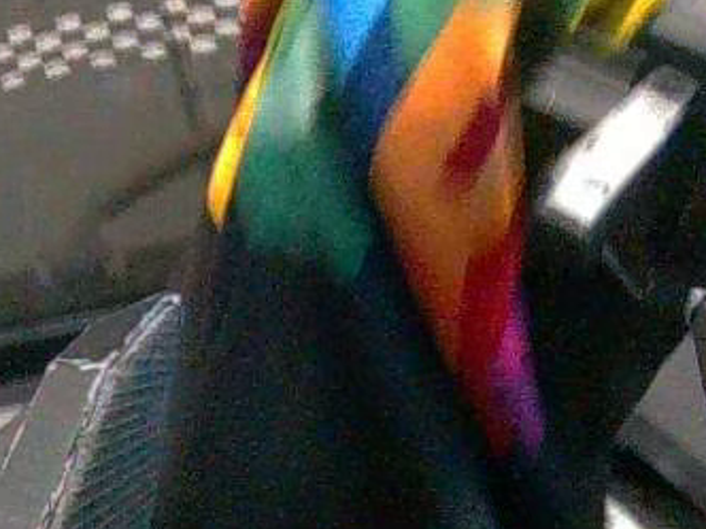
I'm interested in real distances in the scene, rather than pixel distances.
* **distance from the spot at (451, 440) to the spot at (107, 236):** 33.5 centimeters
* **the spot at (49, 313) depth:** 43.6 centimeters
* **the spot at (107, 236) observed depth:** 43.4 centimeters
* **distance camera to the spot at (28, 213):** 41.7 centimeters
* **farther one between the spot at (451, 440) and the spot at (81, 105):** the spot at (81, 105)
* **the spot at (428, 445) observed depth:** 13.0 centimeters
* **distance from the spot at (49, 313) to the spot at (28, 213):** 5.3 centimeters
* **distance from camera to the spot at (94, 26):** 39.9 centimeters
